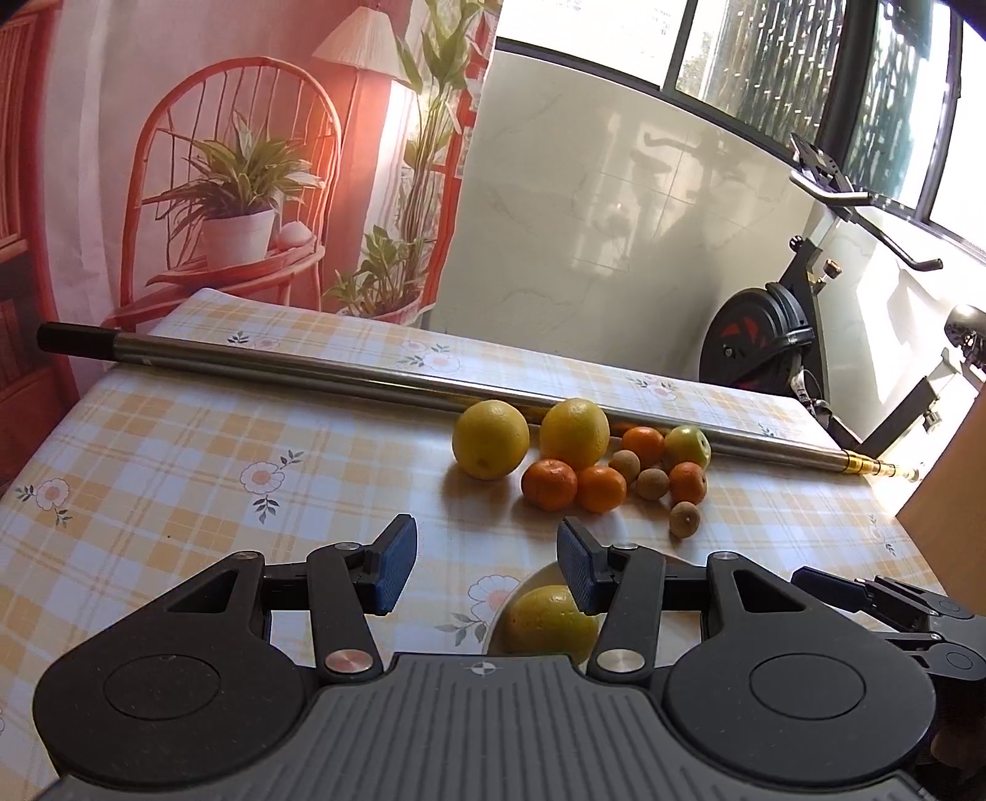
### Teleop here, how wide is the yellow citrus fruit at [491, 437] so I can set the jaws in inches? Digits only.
2.2

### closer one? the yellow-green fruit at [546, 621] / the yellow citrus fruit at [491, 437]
yellow-green fruit

